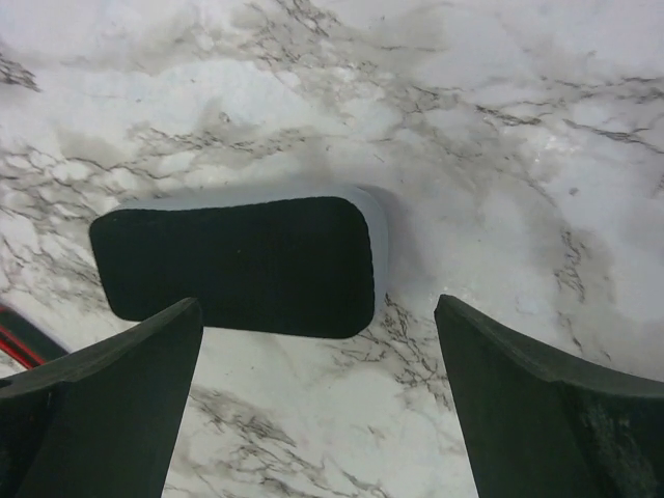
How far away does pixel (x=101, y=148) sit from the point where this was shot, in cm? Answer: 27.2
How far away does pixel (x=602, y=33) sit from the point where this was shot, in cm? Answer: 17.5
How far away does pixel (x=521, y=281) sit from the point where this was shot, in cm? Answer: 21.9
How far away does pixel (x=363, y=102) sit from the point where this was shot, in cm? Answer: 21.3
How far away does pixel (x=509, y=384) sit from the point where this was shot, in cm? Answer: 8.5
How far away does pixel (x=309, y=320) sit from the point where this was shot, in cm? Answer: 20.9
